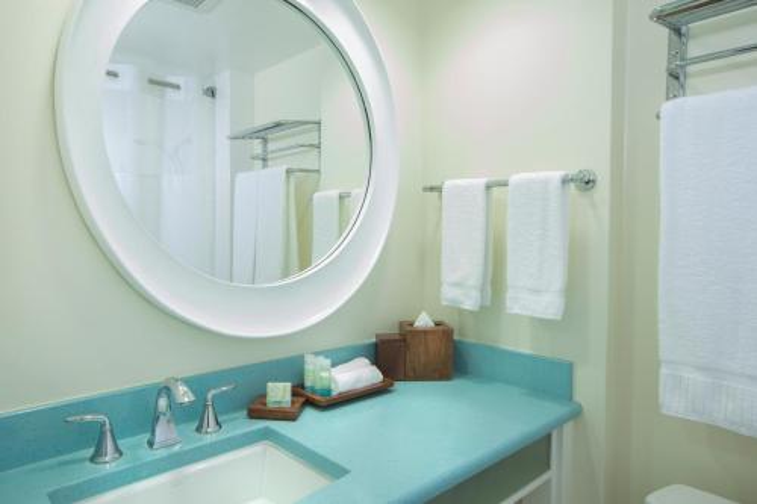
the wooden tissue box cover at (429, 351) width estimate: 13 centimeters.
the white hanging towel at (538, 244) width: 14 centimeters.
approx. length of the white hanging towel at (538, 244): 35 centimeters.
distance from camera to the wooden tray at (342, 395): 151 centimeters.
